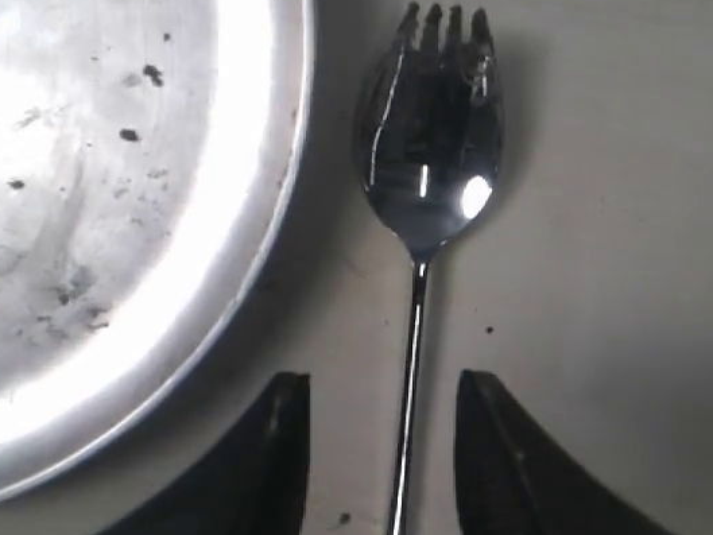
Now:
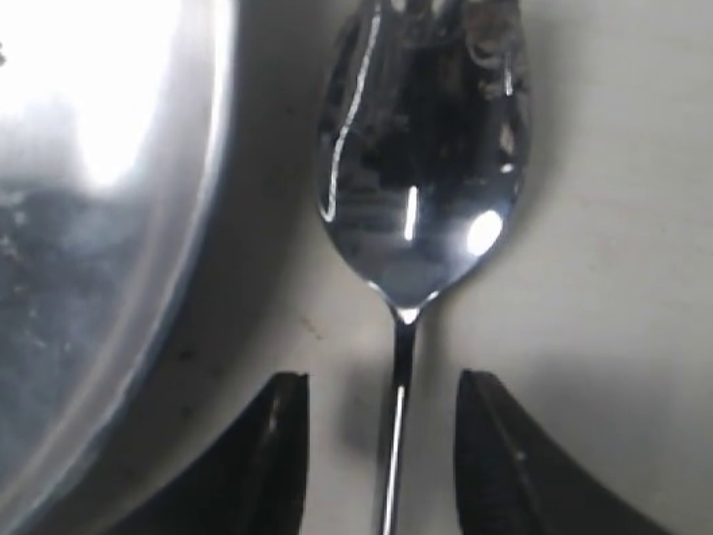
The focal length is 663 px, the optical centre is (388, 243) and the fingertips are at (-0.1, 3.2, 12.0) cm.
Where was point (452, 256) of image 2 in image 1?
[453, 214]
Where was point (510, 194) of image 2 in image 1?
[492, 171]
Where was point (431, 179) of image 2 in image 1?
[438, 161]
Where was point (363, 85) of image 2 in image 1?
[392, 98]
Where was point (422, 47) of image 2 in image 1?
[431, 73]
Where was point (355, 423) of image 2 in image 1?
[385, 338]
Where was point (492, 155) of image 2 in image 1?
[477, 144]
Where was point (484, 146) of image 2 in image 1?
[471, 138]
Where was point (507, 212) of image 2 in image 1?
[490, 183]
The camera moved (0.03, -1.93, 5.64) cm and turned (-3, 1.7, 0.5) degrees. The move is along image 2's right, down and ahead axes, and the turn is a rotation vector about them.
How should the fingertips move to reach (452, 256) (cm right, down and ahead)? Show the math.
In image 1: (453, 214)
Lens distortion: small
Corrected for the turn = (453, 214) rotated by (3, -1.7, -0.5) degrees = (433, 179)
Parallax in y = 179 − 256 = -77 px
Pixels from centre = 179 − 243 = -64 px
Depth = (focal length × move down − pixels from centre × move ahead) ÷ parallax = (663 × (-1.93) − (-64) × 5.64) ÷ (-77) = (-1279.59 − (-360.96)) ÷ (-77) = -918.63 ÷ (-77) = 11.9 cm
Right of the camera = (x − centre x) × depth ÷ focal length = (452 − 388) × 11.9 ÷ 663 = 1.1 cm
Down from the camera = (y − centre y) × depth ÷ focal length = (256 − 243) × 11.9 ÷ 663 = 0.2 cm
From the fingertips = (right, down, depth) − fingertips = (1.1, 0.2, 11.9) − (-0.1, 3.2, 12.0) = (1.2, -3.0, -0.1) cm
Is that point where the fingertips would close? no
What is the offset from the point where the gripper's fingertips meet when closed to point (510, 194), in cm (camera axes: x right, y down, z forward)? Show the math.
In image 1: (492, 171)
Lens distortion: small
Corrected for the turn = (492, 171) rotated by (3, -1.7, -0.5) degrees = (472, 135)
Parallax in y = 135 − 194 = -59 px
Pixels from centre = 135 − 243 = -108 px
Depth = (focal length × move down − pixels from centre × move ahead) ÷ parallax = (663 × (-1.93) − (-108) × 5.64) ÷ (-59) = (-1279.59 − (-609.12)) ÷ (-59) = -670.47 ÷ (-59) = 11.4 cm
Right of the camera = (x − centre x) × depth ÷ focal length = (510 − 388) × 11.4 ÷ 663 = 2.1 cm
Down from the camera = (y − centre y) × depth ÷ focal length = (194 − 243) × 11.4 ÷ 663 = -0.8 cm
From the fingertips = (right, down, depth) − fingertips = (2.1, -0.8, 11.4) − (-0.1, 3.2, 12.0) = (2.2, -4.0, -0.6) cm
Is that point where the fingertips would close? no
